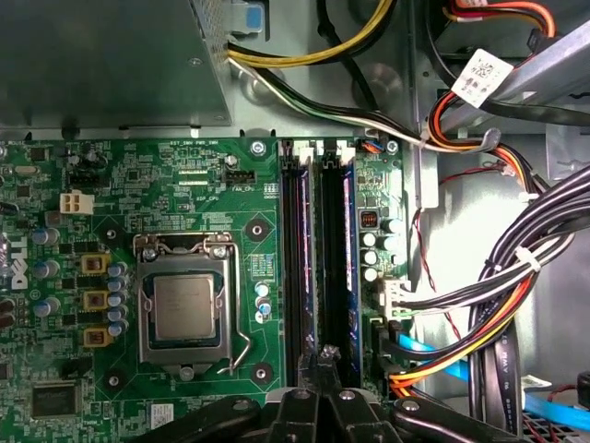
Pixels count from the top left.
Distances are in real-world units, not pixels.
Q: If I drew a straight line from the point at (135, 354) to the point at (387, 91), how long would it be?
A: About 19.9 cm.
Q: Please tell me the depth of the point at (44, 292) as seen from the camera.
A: About 18.5 cm.
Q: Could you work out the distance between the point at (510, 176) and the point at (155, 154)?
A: About 20.7 cm.
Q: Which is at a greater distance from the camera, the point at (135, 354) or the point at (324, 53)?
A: The point at (135, 354).
